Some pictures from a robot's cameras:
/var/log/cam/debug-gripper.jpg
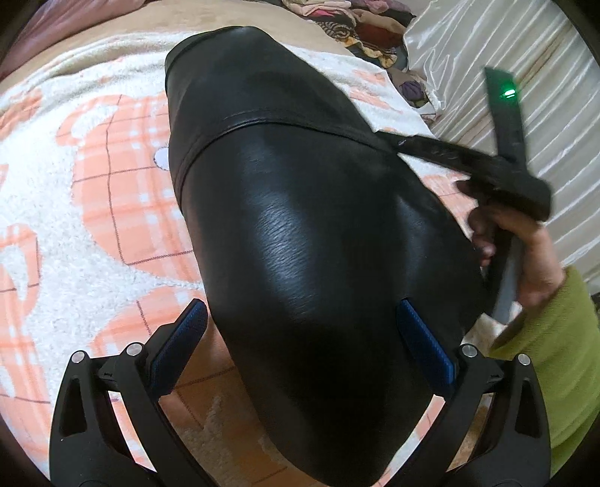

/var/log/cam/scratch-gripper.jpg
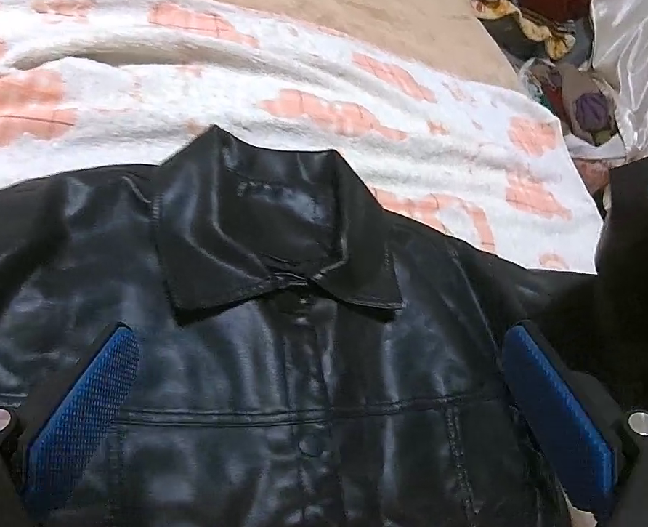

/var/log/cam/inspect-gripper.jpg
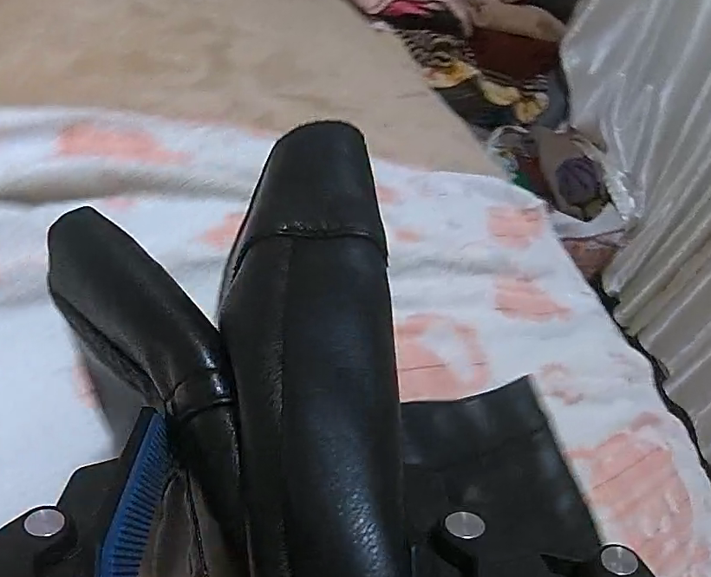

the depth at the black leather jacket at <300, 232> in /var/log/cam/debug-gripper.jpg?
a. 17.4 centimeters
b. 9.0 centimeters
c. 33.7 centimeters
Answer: b. 9.0 centimeters
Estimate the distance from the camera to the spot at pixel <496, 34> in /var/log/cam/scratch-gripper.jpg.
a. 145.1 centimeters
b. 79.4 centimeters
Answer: a. 145.1 centimeters
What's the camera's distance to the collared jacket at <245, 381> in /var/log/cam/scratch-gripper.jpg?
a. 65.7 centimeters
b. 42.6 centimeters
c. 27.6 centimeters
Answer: c. 27.6 centimeters
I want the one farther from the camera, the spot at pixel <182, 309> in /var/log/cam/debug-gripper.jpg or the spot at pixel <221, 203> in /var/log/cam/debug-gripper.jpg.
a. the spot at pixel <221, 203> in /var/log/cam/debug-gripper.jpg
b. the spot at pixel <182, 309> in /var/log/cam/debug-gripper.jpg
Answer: b. the spot at pixel <182, 309> in /var/log/cam/debug-gripper.jpg
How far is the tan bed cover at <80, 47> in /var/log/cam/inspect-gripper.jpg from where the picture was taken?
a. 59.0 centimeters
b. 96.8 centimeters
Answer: a. 59.0 centimeters
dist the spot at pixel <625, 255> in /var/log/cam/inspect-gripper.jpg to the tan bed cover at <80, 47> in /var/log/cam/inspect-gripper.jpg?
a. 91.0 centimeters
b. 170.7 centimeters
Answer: b. 170.7 centimeters
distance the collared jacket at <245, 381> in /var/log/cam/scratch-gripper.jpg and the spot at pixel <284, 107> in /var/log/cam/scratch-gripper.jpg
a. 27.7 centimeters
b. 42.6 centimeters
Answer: a. 27.7 centimeters
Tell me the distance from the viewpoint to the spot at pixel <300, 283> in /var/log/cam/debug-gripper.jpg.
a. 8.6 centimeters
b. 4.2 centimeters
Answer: a. 8.6 centimeters
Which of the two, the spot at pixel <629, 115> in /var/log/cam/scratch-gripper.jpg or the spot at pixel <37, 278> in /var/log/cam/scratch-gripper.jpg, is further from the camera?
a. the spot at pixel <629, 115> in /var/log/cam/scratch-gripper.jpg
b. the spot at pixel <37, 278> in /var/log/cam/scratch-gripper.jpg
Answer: a. the spot at pixel <629, 115> in /var/log/cam/scratch-gripper.jpg
